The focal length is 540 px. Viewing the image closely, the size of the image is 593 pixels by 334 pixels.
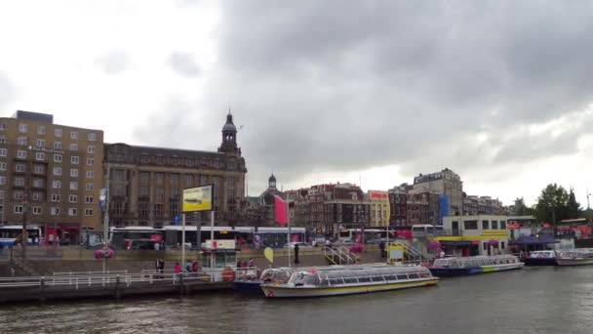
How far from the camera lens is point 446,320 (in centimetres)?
3906

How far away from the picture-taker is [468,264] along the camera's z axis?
7981cm

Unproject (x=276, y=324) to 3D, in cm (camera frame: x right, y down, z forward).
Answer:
(-138, 1086, 3747)

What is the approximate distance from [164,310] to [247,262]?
25485 millimetres

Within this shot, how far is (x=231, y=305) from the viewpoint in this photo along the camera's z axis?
47188mm

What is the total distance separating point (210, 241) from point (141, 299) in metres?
11.4

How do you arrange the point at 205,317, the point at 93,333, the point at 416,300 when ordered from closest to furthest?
the point at 93,333 < the point at 205,317 < the point at 416,300

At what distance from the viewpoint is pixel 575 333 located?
34219 millimetres

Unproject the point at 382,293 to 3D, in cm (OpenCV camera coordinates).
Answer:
(889, 1301, 5597)

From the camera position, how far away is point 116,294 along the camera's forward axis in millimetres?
49938

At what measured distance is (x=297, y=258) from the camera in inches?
2963

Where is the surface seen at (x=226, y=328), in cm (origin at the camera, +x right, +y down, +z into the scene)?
(-462, 1070, 3603)

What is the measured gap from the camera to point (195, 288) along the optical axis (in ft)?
180

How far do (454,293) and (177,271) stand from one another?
28902 mm

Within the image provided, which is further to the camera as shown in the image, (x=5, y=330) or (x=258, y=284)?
(x=258, y=284)

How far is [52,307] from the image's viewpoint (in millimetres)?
44688

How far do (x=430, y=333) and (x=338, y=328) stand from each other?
231 inches

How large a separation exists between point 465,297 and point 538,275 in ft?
93.3

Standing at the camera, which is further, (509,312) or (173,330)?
(509,312)

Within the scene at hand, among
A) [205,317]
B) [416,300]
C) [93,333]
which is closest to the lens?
[93,333]

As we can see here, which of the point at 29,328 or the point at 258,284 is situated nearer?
the point at 29,328

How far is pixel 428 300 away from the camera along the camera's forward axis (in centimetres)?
5047

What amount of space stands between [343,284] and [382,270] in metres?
7.57
